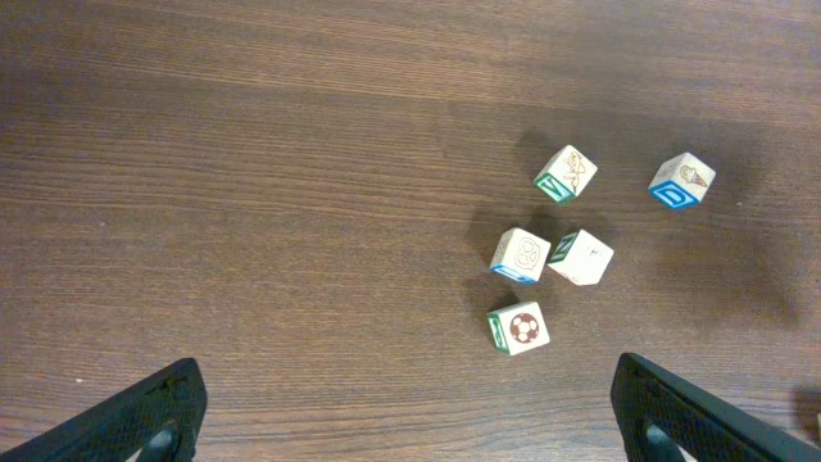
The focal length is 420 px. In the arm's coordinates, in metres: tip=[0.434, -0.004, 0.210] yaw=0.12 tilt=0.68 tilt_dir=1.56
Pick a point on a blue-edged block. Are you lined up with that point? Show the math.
Blue-edged block: pixel (671, 194)
Spot straight below the gripper: (378, 341)
Offset right in the picture ≈ 0.239 m
Offset up in the picture ≈ 0.119 m
Picture right, in the arm's axes = (cos(yaw), sin(yaw)) = (cos(0.12), sin(0.12)) = (0.993, 0.120)
Picture up, in the arm's axes = (-sin(yaw), cos(yaw)) = (-0.120, 0.993)
Move = offset right * picture right + offset up * picture up = 0.239 * (0.993, 0.120) + 0.119 * (-0.120, 0.993) = (0.223, 0.147) m
New position = tip + move = (0.434, -0.004) + (0.223, 0.147) = (0.657, 0.143) m
Length of the move = sqrt(0.223^2 + 0.147^2) = 0.267 m
Lined up (within 0.02 m)? 0.267 >= 0.02, so no
